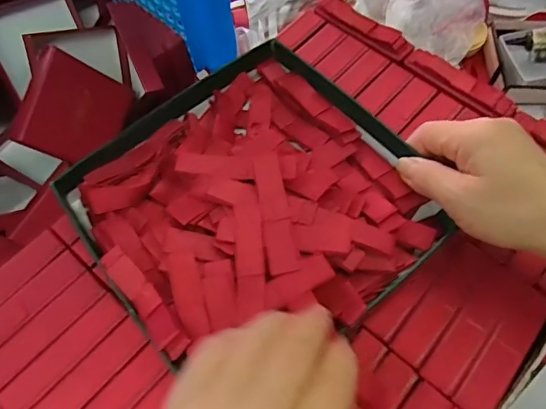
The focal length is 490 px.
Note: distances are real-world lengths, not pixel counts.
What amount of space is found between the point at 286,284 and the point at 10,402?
17.7 cm

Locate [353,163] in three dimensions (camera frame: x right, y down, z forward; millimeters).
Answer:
(54, -27, 332)

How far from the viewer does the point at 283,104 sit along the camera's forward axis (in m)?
0.360

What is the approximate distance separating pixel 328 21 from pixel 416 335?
26.2cm

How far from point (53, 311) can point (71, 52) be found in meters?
0.260

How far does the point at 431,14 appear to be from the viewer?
549mm

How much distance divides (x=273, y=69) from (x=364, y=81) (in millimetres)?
81

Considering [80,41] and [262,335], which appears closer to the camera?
[262,335]

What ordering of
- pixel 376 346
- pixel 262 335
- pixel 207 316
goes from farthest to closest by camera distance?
pixel 376 346 → pixel 207 316 → pixel 262 335

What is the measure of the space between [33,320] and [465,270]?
278mm

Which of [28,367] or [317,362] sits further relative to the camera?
[28,367]

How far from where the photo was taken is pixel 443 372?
0.961ft

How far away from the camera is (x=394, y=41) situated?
400 mm

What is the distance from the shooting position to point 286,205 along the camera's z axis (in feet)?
0.956

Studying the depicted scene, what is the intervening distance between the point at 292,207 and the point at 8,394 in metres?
0.200

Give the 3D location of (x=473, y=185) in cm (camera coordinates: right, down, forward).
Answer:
(10.7, -1.0, 26.6)

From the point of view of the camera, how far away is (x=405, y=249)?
0.303 m

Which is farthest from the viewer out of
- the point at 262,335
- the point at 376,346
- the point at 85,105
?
the point at 85,105

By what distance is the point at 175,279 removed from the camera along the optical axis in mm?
271

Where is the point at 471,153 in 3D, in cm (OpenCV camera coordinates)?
(10.8, -2.8, 27.2)

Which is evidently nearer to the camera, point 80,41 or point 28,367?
point 28,367

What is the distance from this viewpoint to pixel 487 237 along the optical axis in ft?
0.881

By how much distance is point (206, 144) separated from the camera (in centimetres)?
32.5
